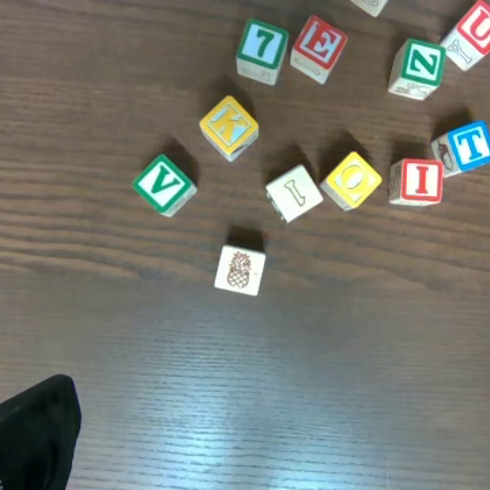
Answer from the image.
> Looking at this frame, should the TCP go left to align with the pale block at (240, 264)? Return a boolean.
true
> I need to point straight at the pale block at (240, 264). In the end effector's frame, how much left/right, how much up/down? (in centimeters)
The gripper should go 3.2 centimeters to the left and 7.4 centimeters down.
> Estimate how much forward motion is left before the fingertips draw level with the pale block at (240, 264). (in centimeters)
19.6 centimeters in the pointing direction.
